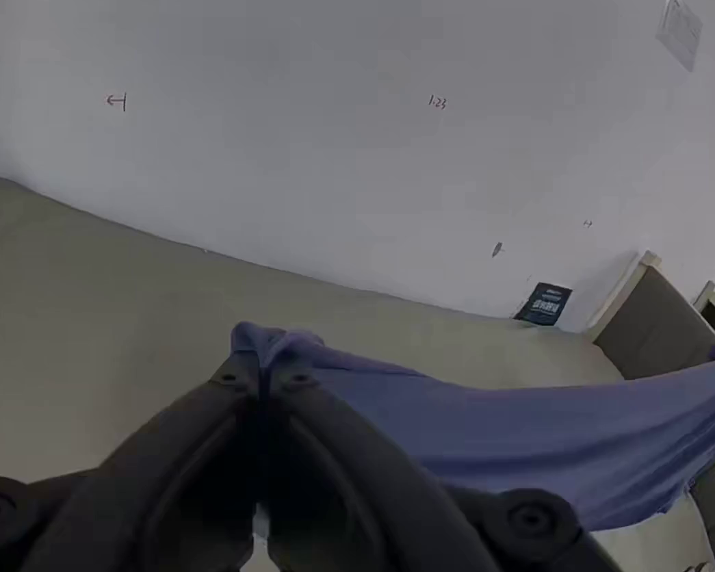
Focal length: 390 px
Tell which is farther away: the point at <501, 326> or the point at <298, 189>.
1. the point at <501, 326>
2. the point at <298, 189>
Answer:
1
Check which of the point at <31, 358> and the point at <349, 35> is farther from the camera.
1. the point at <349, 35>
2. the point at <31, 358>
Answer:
1
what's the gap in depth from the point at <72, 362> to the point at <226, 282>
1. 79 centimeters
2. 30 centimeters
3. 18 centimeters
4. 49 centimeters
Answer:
2
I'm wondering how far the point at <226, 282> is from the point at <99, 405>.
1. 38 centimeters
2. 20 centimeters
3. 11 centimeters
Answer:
1
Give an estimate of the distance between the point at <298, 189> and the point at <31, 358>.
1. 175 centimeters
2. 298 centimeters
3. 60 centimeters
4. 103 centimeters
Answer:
3
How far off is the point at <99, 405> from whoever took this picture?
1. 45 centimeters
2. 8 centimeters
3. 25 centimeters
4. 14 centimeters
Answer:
1
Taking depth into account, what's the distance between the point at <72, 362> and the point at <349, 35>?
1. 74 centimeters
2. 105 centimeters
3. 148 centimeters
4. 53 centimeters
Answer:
1
